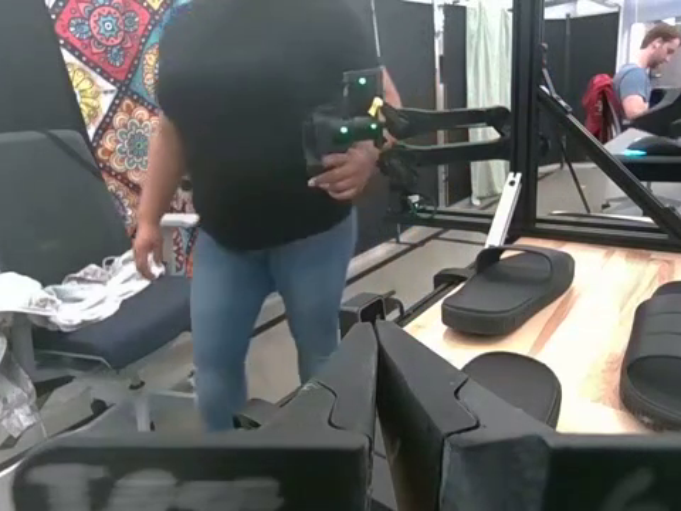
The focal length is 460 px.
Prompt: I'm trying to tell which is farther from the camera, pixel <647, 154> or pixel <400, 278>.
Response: pixel <400, 278>

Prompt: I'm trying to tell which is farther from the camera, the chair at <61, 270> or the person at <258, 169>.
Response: chair

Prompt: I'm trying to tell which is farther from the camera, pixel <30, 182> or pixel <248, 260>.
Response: pixel <30, 182>

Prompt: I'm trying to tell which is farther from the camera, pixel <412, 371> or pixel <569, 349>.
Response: pixel <569, 349>

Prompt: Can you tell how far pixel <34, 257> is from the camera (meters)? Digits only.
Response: 1.447

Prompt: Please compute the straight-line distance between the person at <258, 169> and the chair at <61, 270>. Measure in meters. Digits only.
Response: 1.013

